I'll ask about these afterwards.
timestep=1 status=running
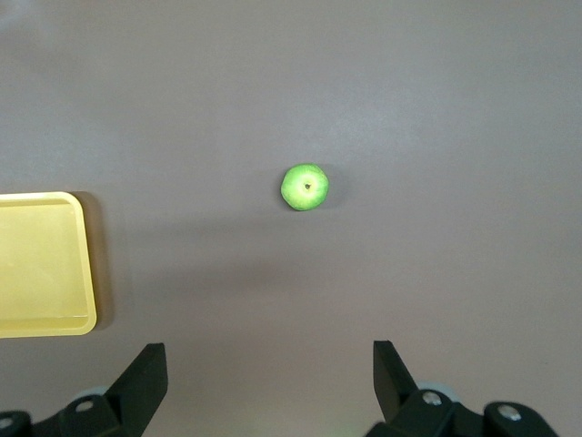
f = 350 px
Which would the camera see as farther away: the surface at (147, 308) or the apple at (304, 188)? The surface at (147, 308)
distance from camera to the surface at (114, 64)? 599 mm
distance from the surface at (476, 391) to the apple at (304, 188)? 514 mm
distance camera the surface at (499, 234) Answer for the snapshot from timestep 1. 618 mm
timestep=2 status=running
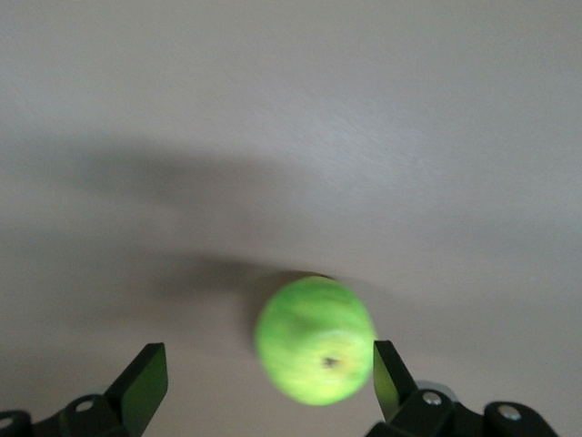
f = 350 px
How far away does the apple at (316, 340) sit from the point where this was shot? 201 mm
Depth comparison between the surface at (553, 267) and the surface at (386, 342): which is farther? The surface at (553, 267)
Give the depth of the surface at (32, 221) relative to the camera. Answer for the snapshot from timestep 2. 245 mm
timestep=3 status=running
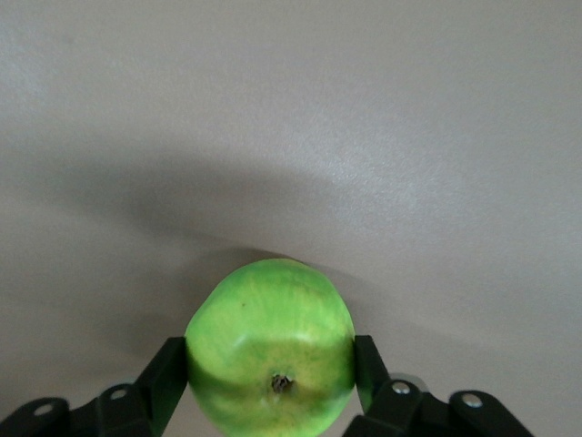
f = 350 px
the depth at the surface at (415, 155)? 187 mm
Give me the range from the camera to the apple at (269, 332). 129 mm
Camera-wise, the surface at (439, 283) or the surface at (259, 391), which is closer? The surface at (259, 391)
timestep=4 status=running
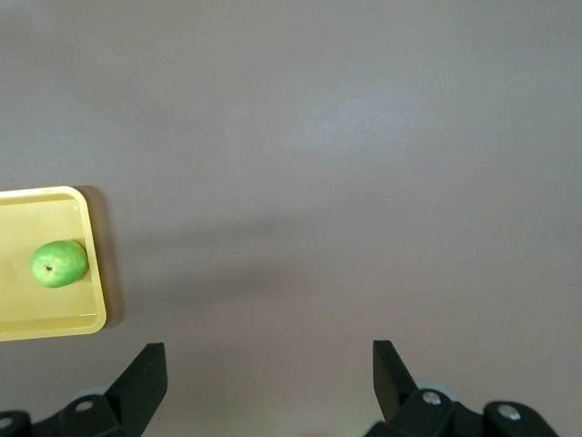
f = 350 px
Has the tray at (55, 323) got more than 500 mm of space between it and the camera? Yes
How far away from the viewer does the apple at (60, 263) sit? 558 mm
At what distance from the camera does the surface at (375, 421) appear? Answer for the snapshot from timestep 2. 288 mm
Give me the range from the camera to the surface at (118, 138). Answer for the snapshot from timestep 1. 617 mm
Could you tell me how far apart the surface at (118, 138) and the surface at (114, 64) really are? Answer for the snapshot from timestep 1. 126 mm
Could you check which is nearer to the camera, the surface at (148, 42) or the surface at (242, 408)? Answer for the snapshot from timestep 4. The surface at (148, 42)
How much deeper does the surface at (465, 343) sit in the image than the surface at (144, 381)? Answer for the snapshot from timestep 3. 82 mm
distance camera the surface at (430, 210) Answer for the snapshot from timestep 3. 191 mm
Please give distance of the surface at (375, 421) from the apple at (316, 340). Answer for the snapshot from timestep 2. 141 mm
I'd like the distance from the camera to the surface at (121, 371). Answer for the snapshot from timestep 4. 663 mm
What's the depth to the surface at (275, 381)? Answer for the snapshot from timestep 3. 129 mm
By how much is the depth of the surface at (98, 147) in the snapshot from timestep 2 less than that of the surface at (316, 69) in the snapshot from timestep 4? 332 mm
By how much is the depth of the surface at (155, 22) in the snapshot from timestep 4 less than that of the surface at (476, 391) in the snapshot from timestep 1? 95 mm
